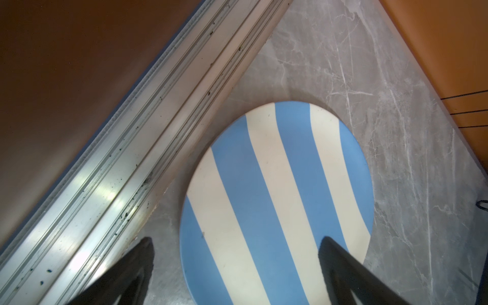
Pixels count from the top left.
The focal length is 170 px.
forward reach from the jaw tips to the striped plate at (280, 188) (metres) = 0.062
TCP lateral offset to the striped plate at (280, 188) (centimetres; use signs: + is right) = 3.8
